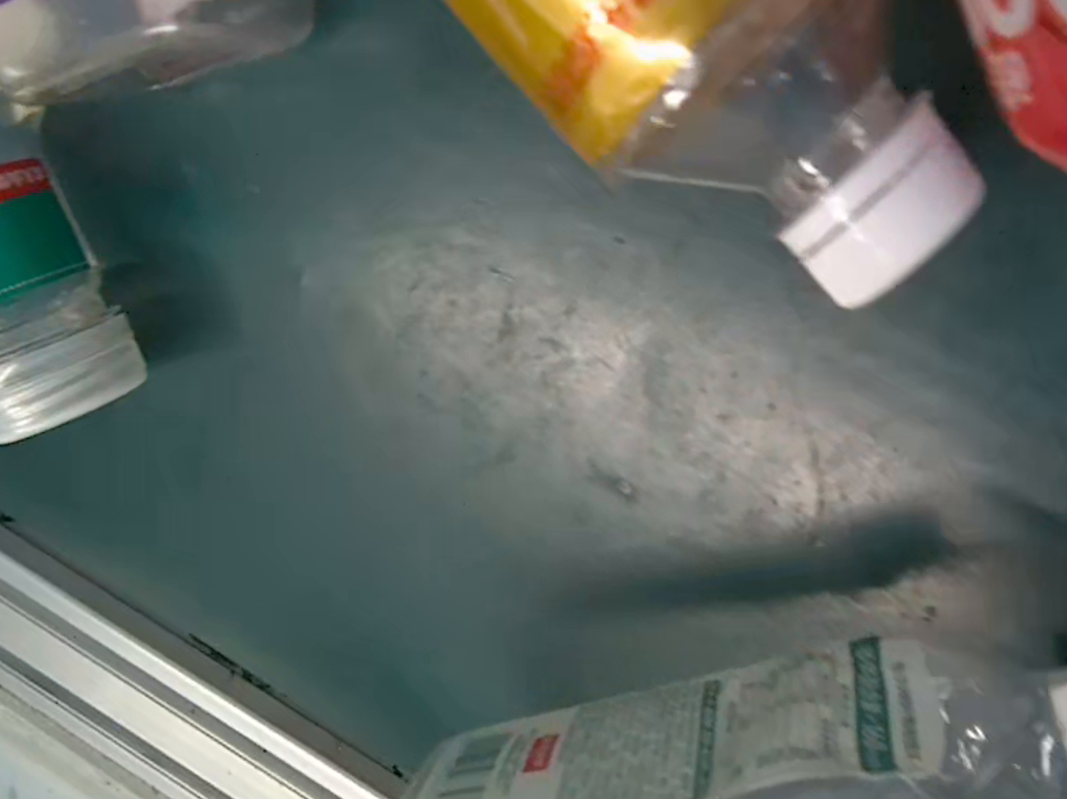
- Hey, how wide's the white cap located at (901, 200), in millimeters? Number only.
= 18
